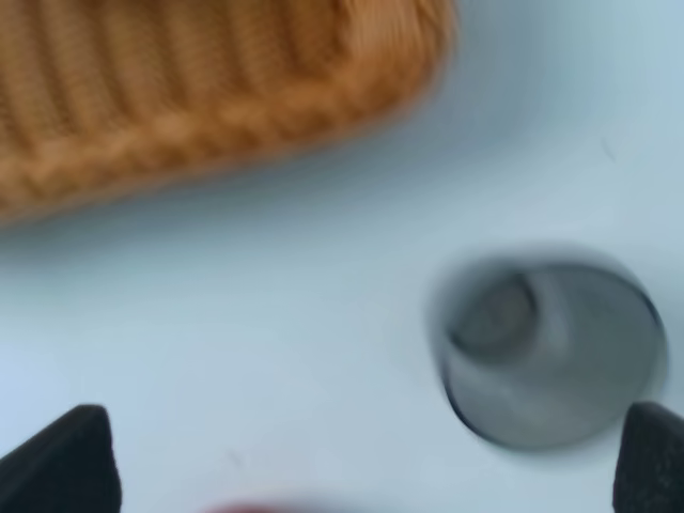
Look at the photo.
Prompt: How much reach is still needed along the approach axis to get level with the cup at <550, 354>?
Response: about 16.3 centimetres

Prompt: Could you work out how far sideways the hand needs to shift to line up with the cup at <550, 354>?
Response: right 9.5 centimetres

